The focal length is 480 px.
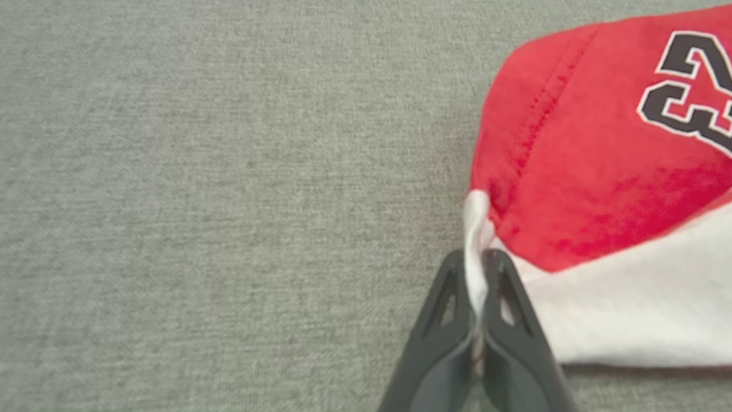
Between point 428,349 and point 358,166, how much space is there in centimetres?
7.0

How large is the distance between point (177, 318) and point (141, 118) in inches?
2.69

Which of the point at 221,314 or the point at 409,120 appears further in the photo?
the point at 409,120

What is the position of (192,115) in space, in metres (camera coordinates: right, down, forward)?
(-0.048, -0.025, 0.150)

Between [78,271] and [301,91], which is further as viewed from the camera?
[301,91]

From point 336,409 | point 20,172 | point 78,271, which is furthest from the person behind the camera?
point 20,172

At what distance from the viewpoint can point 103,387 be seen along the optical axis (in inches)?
3.88

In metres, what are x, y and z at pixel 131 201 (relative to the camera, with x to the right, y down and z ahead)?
(-0.056, -0.001, 0.129)

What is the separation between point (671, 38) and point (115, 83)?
166 mm

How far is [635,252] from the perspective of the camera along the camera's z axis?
9.0cm

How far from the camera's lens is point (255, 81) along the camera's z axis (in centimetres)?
16.0

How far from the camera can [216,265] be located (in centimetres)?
11.5

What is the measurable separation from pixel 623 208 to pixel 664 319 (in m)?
0.03

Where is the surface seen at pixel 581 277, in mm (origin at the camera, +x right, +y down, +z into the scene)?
(44, 15, 91)

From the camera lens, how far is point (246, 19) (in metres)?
0.19

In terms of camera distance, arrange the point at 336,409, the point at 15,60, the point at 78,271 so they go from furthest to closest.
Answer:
1. the point at 15,60
2. the point at 78,271
3. the point at 336,409

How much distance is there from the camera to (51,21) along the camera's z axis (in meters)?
0.19

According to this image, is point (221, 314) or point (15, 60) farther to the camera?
point (15, 60)

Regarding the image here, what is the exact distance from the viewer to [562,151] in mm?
115

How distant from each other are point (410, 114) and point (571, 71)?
49 millimetres

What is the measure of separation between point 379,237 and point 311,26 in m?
0.10

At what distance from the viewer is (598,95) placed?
0.12m

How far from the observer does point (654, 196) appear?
4.23 inches
